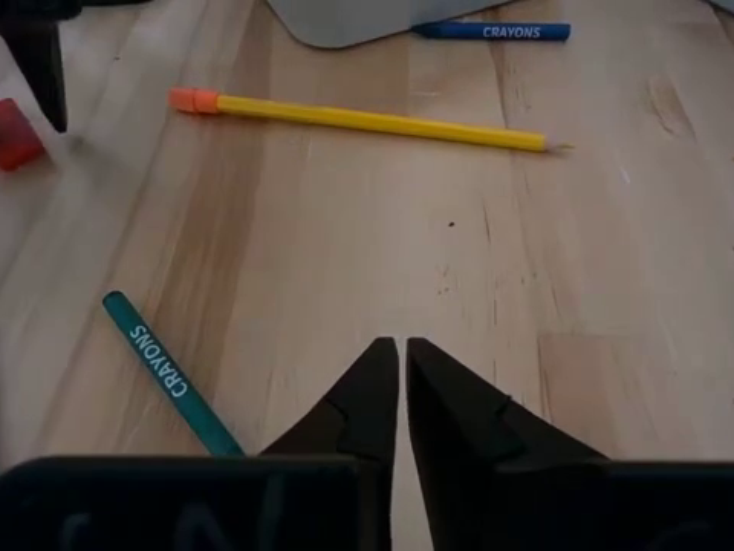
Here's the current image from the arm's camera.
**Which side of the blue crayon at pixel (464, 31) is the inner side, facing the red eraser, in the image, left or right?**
left

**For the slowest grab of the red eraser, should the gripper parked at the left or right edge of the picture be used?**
right

